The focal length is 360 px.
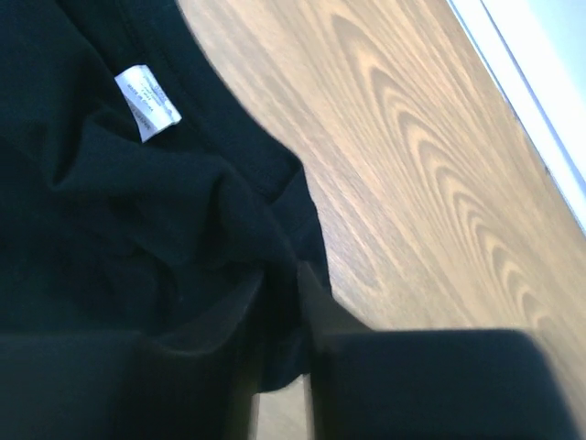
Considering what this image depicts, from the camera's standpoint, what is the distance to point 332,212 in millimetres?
209

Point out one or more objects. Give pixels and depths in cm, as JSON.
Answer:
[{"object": "small white neck label", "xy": [147, 103], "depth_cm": 16.6}]

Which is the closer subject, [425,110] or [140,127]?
[140,127]

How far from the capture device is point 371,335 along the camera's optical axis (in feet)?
0.111

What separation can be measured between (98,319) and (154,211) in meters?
0.057

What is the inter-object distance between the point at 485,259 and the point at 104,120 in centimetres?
23.4

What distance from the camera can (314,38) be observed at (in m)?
0.198

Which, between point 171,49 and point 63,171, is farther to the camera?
point 171,49

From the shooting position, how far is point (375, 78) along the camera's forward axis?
0.682ft

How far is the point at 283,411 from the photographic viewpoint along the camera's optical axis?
21.4 cm

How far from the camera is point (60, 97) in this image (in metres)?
0.148

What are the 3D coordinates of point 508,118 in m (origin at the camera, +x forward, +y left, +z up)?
(0.231, -0.138, 0.067)

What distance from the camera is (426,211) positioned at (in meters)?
0.223

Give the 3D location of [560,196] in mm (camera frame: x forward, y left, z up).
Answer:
(247, -184, 18)

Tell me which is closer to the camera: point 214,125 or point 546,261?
point 214,125

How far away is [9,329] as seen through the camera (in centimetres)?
15.7

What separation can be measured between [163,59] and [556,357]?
1.047 feet

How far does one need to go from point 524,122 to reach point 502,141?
0.021 meters
